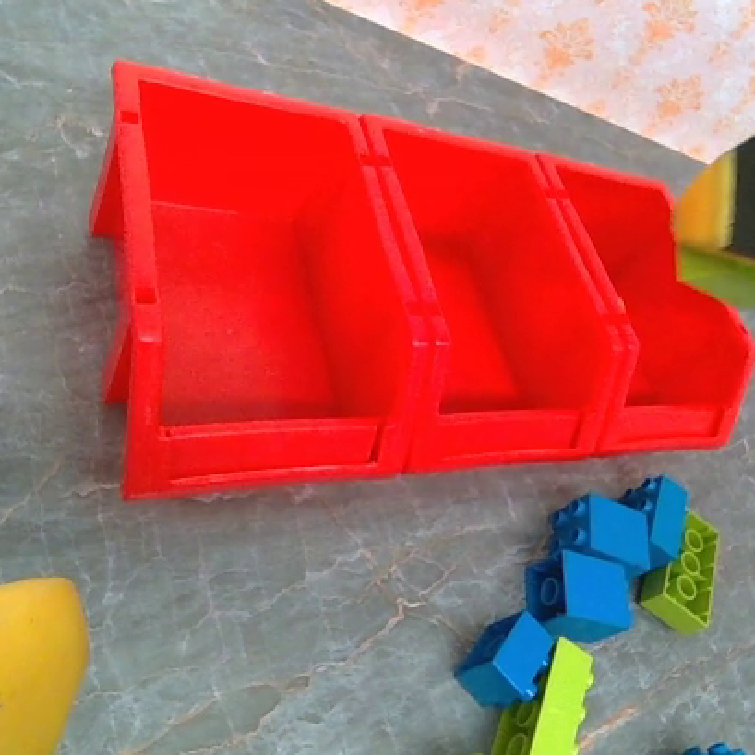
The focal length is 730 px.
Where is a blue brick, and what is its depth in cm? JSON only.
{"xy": [600, 527], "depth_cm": 36.9}
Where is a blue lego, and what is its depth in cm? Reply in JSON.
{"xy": [504, 663], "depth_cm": 30.3}
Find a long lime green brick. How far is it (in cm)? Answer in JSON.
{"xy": [678, 591], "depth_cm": 38.2}
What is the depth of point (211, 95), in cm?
32.9
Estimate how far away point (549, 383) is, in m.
0.415
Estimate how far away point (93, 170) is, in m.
0.372
